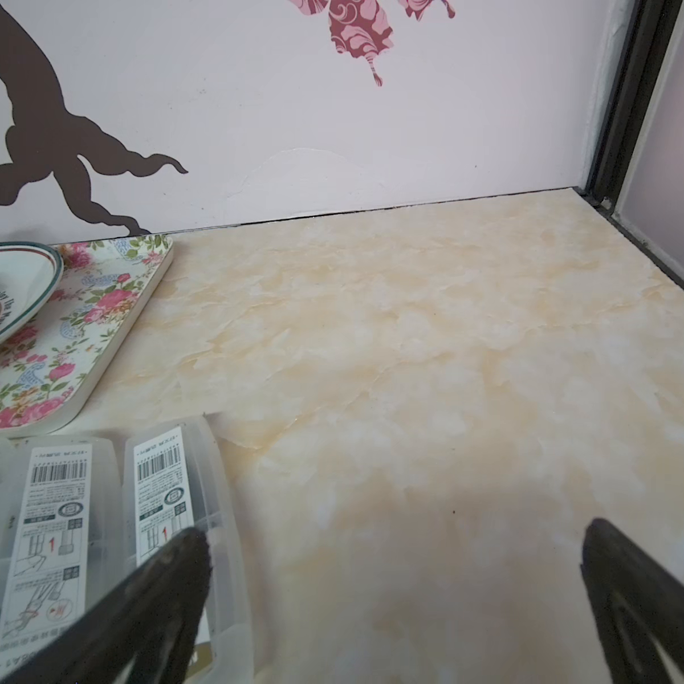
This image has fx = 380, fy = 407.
In the left-right direction, the plate located at 12,274 is displaced from the claw by three hundred forty-one millimetres to the left.
The floral tray located at 23,390 is located three hundred one millimetres from the end effector's fingertips.
For the fingertips to be even with the plate located at 12,274, the arm must advance two hundred fifty-seven millimetres.
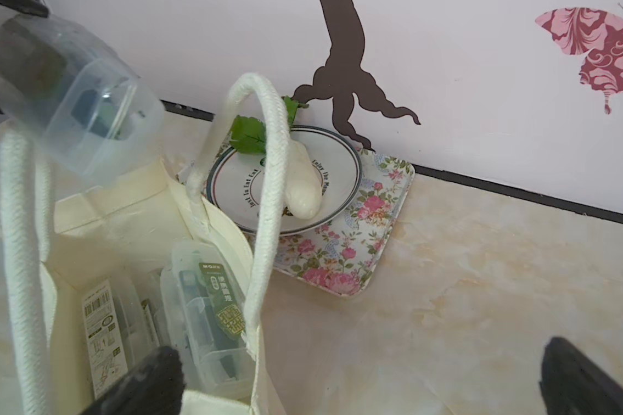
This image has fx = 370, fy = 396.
In the left-right direction, the rimmed plate located at 329,152 is displaced from the claw by fifty-one millimetres to the left.
The white radish located at 303,193 is located three hundred fifty millimetres from the end effector's fingertips.
For the fingertips to be even with the rimmed plate located at 329,152, the arm must advance four hundred fifteen millimetres.
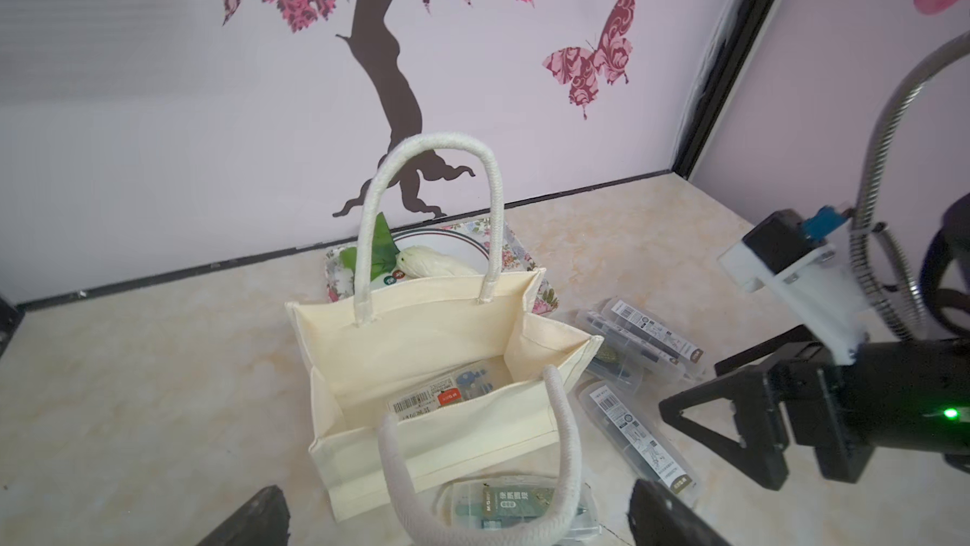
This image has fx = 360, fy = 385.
In the left-right direction, the canvas bag located at 383,339 is displaced from the claw by sixty-eight millimetres to the left.
For the fingertips to be even with the canvas bag located at 383,339, the arm must advance two hundred thirty-six millimetres.
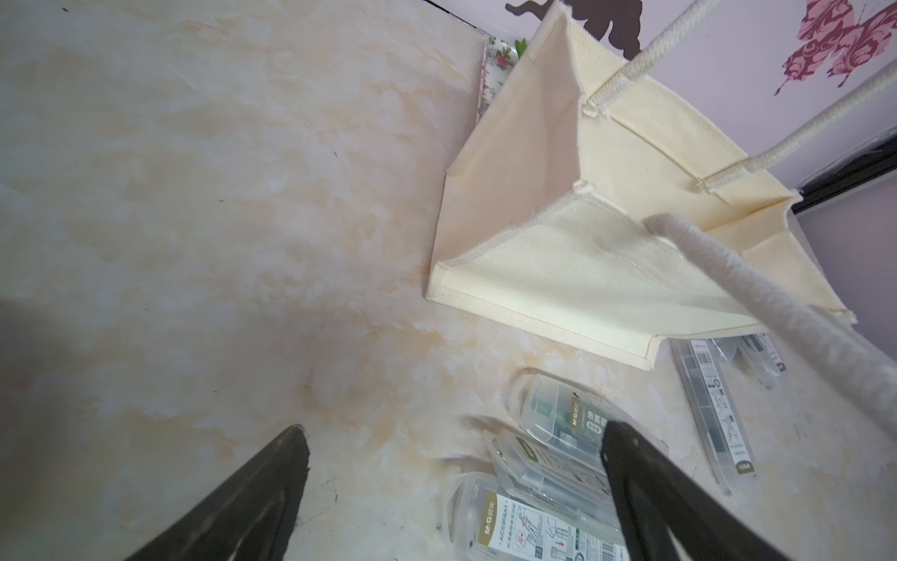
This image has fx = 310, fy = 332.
In the left-right direction, the canvas bag located at 549,260 is displaced from the claw by fifty-eight millimetres to the right.
For the fingertips to be even with the canvas bag located at 549,260, the arm must advance one hundred seven millimetres.
